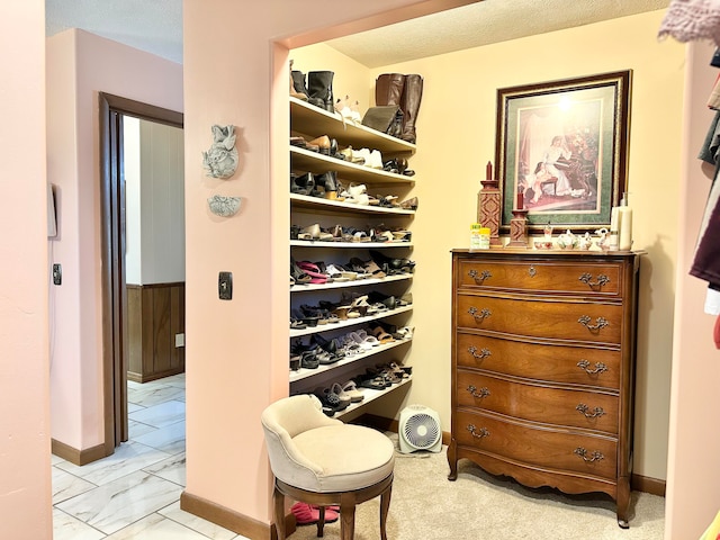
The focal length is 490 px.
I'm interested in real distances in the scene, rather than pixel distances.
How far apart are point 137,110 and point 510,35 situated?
2376 millimetres

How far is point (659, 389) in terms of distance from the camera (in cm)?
266

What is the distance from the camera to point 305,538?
2.22 meters

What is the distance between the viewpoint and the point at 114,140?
9.91 ft

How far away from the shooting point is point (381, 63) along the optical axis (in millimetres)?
3389

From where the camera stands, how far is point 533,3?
252cm

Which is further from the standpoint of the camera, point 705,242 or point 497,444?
point 497,444

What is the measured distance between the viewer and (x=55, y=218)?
295 centimetres

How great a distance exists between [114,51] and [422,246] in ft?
7.59

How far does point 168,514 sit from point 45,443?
140 cm

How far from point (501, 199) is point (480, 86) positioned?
2.45 feet

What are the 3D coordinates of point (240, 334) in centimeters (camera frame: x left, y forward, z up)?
(54, 220, -29)

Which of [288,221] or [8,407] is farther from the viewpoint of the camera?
[288,221]

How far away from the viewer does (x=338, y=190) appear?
2605mm

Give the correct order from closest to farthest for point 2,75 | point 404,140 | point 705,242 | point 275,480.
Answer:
point 705,242 < point 2,75 < point 275,480 < point 404,140

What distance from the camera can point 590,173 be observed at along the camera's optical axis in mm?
2793

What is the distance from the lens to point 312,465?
5.82ft

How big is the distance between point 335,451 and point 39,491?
0.99 meters

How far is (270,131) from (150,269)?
10.2 feet

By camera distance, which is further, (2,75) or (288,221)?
(288,221)

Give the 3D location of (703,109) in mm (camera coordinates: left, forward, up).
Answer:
(-909, 1286, 424)

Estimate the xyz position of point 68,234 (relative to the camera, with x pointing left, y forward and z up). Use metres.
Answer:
(1.75, 2.92, 0.21)

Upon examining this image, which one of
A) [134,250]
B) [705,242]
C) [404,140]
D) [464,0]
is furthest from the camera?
[134,250]
